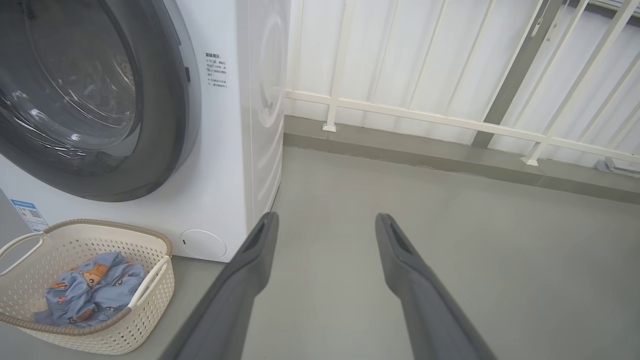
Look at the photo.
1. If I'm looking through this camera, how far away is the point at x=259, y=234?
approximately 0.088m
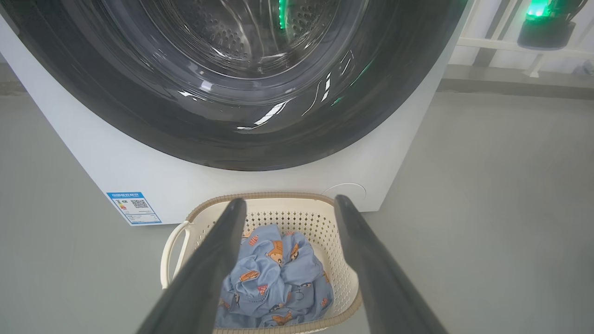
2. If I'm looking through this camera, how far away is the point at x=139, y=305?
approximately 0.399m
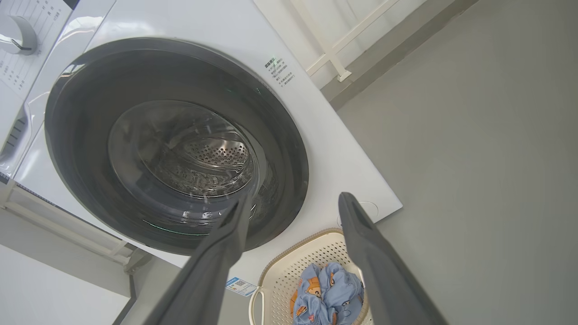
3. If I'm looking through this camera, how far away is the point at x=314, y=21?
approximately 1.006m
